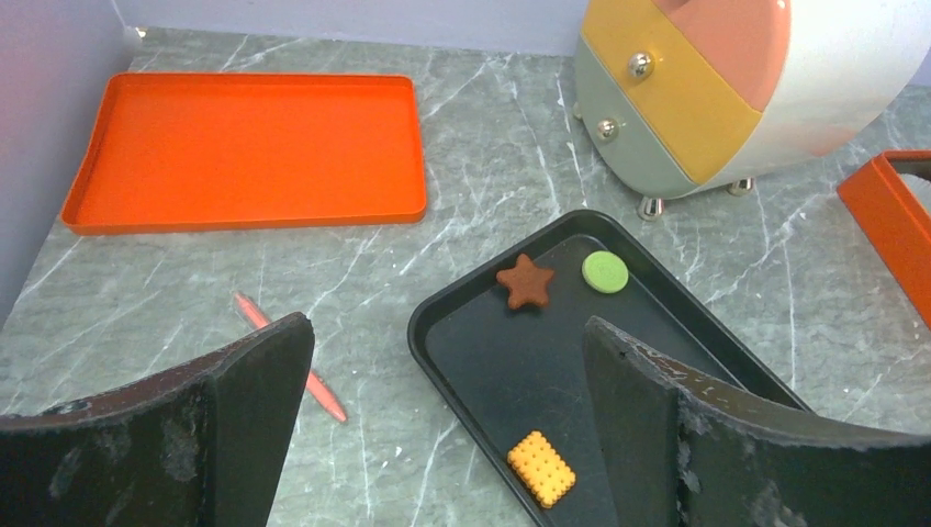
What is the longest measurement of the orange box at pixel 227,150, in inches? Don't use digits. Thirteen inches.
Could you tell me the width of the round cookie at pixel 606,275, in inches? Don't use digits. Two inches.
